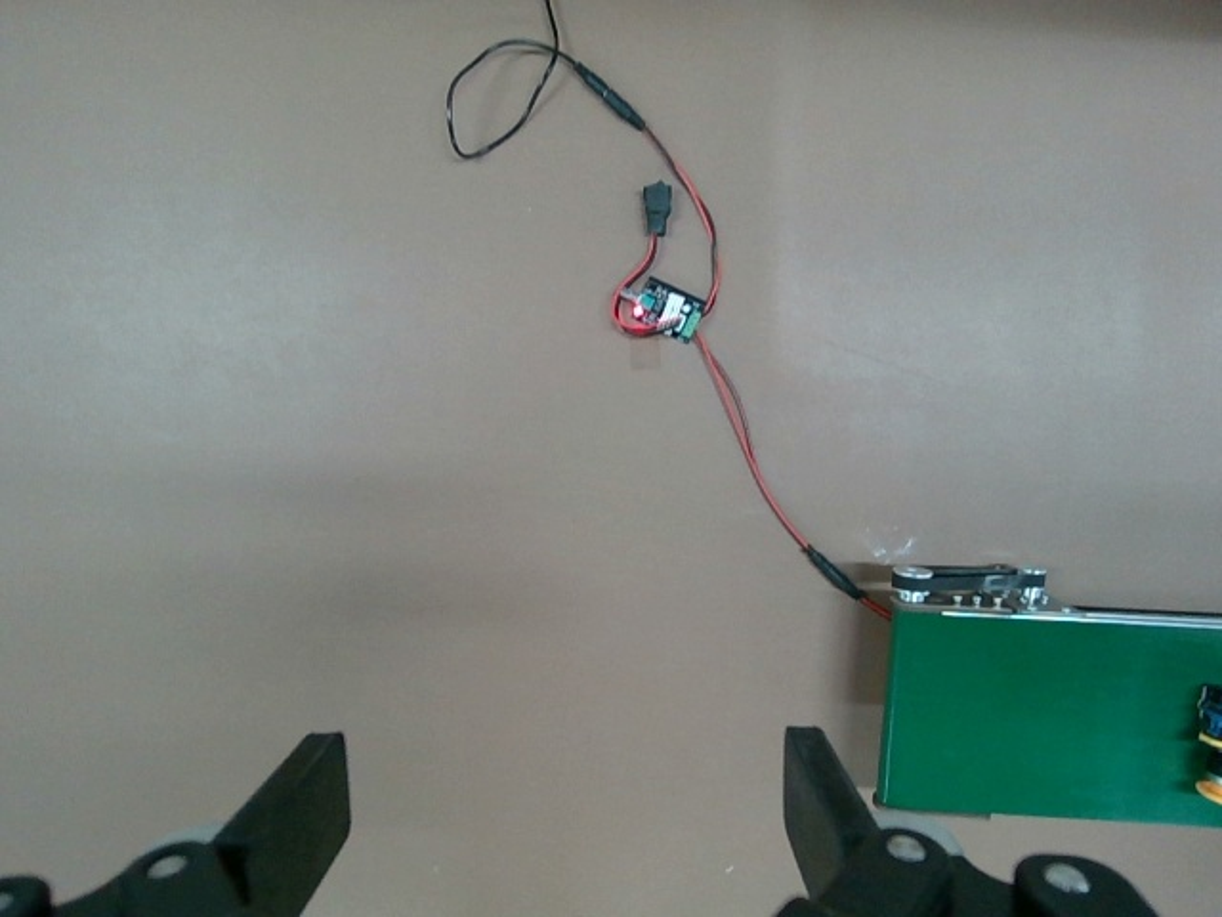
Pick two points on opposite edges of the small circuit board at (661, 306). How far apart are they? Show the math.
Actual size ≈ 5.3 cm
Edge pixels: (635, 294), (698, 323)
Size in the image = sqrt((698 - 635)^2 + (323 - 294)^2) = 69 px
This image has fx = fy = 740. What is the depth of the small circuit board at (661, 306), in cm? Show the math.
Depth = focal length * actual size / size in the image = 740 * 5.3 / 69 = 56.8 cm
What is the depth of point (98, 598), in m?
0.612
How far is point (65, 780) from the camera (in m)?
0.629
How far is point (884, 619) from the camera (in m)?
0.597
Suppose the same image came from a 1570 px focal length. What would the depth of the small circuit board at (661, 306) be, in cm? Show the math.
Depth = focal length * actual size / size in the image = 1570 * 5.3 / 69 = 120.6 cm
